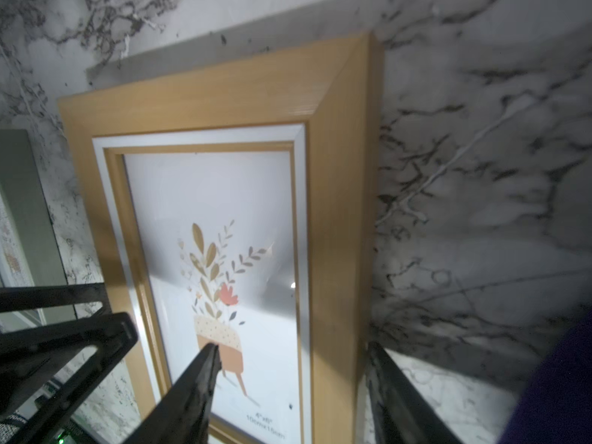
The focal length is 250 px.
Operator: Could you check if the spot at pixel column 511, row 32 is closer to the camera than 3.8 inches?
1) Yes 2) No
Robot: 1
Operator: Could you check if the spot at pixel column 234, row 68 is closer to the camera than 4.4 inches?
1) Yes 2) No
Robot: 1
Operator: Could you check if the spot at pixel column 522, row 197 is closer to the camera than 4 inches?
1) No 2) Yes
Robot: 2
Operator: Could you check if the spot at pixel column 463, row 362 is closer to the camera than 5 inches?
1) No 2) Yes
Robot: 2
Operator: Could you check if the spot at pixel column 474, row 297 is closer to the camera than 6 inches?
1) No 2) Yes
Robot: 2
Operator: Could you check if the spot at pixel column 515, row 305 is closer to the camera than 5 inches?
1) No 2) Yes
Robot: 2
